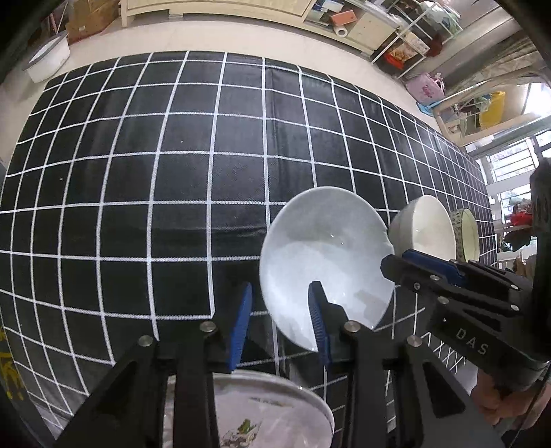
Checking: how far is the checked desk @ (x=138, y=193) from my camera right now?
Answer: roughly 0.141 m
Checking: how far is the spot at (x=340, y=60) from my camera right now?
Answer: roughly 1.061 m
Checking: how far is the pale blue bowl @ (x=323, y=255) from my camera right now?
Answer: roughly 0.180 m
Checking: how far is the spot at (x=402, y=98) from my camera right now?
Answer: roughly 1.250 m
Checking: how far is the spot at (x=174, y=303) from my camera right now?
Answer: roughly 0.139 m
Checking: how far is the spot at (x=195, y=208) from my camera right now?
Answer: roughly 0.157 m
